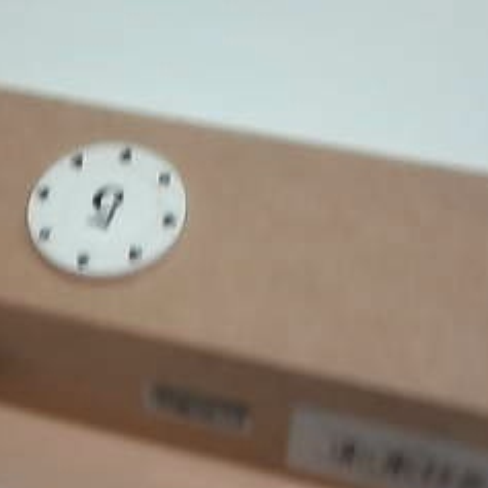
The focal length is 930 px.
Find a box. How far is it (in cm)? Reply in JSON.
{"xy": [433, 338], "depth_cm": 20.3}
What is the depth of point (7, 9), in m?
0.35
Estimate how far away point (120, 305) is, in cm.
21.5
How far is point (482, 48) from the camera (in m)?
0.32
